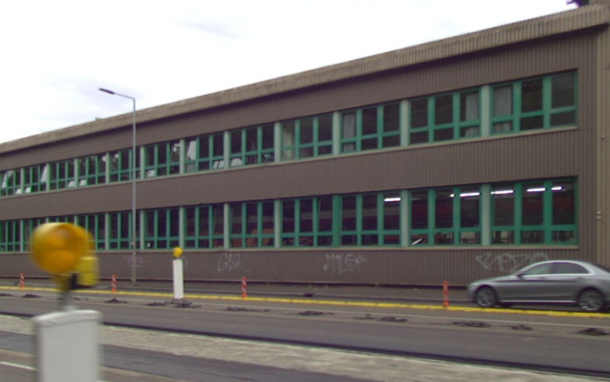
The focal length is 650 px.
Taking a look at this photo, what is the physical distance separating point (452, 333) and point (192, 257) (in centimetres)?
2718

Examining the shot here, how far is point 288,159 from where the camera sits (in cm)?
3446

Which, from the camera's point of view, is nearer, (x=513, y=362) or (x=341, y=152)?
(x=513, y=362)

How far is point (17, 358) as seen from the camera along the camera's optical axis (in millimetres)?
9608

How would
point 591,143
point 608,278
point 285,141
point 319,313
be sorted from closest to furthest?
1. point 319,313
2. point 608,278
3. point 591,143
4. point 285,141

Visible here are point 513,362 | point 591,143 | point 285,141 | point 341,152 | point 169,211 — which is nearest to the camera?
point 513,362

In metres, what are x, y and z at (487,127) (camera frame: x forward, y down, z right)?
(27.59, -2.45, 7.29)

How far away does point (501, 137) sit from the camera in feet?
89.3

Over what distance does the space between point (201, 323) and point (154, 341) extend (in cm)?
192

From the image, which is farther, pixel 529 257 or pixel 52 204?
pixel 52 204

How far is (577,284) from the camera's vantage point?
18420 millimetres

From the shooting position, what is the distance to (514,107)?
2702 centimetres

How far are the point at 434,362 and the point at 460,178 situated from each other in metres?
19.7

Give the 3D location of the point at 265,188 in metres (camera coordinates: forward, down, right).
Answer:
(34.11, -0.13, -2.12)

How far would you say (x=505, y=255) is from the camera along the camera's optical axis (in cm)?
2654

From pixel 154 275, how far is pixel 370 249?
48.8 ft

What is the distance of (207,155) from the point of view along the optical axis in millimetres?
45412

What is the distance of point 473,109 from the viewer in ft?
92.8

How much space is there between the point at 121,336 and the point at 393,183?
62.7 feet

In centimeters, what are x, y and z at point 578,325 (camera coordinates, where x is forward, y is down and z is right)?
(1301, 255, 524)

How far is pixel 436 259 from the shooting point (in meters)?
28.2

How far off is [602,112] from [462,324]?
48.3 feet

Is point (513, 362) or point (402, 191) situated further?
point (402, 191)
